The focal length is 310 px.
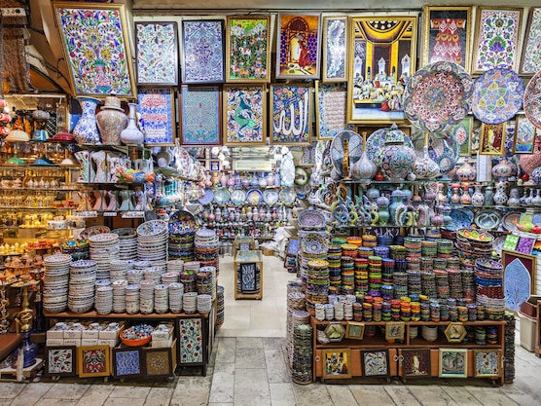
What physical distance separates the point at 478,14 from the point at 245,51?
2.23 meters

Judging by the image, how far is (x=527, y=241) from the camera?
4122 mm

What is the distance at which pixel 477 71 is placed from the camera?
3.10 meters

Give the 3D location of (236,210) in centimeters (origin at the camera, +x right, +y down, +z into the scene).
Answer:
(-86, 20, 793)

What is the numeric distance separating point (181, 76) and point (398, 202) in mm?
2516

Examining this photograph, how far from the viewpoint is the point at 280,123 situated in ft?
10.6

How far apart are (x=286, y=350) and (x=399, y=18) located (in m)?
3.40

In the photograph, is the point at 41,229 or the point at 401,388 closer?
the point at 401,388

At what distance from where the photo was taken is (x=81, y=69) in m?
2.99

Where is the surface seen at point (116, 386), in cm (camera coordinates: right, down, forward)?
(-126, 150, 254)

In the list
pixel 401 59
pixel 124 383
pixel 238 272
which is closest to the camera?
pixel 124 383

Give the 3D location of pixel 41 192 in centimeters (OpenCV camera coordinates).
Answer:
(-358, -17, 483)

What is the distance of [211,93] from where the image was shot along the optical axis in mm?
3190

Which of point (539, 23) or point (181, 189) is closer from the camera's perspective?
point (539, 23)

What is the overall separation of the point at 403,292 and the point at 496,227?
3.08 meters

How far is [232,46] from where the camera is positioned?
3.02 m

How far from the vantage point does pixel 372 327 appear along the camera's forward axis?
9.41 feet

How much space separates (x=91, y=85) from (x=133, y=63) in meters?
0.46

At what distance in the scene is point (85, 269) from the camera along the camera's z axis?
105 inches

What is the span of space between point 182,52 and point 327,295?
2.66m

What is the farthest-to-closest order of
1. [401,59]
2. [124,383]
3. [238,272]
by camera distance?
[238,272] > [401,59] > [124,383]

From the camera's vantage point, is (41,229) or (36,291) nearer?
(36,291)

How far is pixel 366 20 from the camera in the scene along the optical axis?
3.01m
